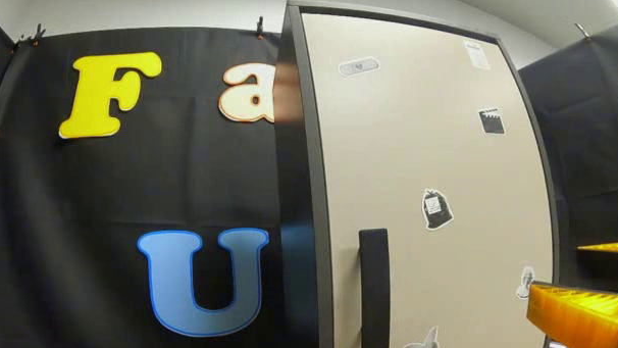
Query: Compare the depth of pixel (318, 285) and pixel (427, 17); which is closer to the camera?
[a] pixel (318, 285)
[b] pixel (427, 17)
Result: a
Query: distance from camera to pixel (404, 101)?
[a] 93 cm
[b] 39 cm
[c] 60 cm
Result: b
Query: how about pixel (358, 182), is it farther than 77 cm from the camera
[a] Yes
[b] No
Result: b
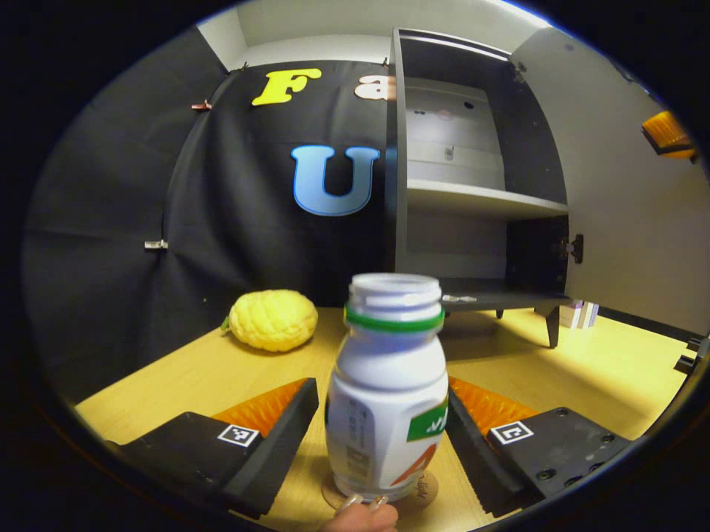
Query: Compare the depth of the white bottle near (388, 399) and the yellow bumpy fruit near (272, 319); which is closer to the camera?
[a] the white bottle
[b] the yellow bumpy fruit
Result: a
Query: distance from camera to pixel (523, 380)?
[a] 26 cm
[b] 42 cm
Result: a
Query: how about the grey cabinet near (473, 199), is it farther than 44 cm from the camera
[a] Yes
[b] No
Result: b
